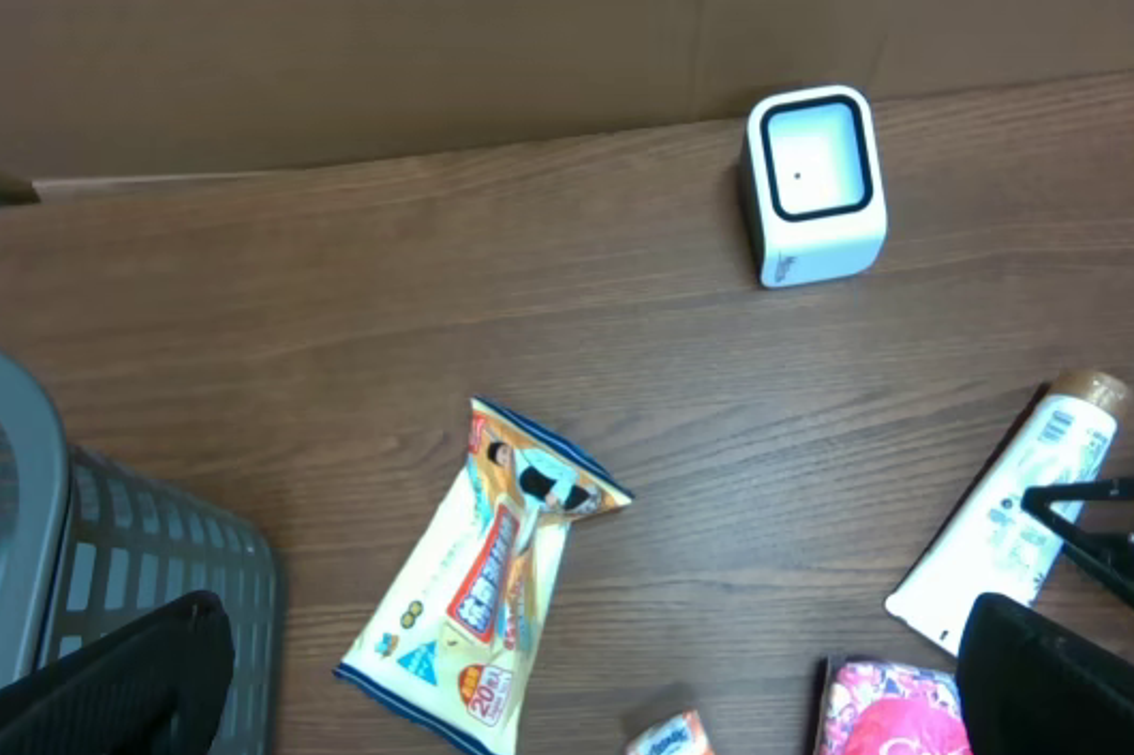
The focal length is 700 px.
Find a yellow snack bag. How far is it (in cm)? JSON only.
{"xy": [439, 655], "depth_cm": 46.0}
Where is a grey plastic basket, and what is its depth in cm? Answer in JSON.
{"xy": [50, 544], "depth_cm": 24.8}
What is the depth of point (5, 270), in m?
0.625
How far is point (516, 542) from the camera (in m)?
0.471
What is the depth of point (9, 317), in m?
0.610
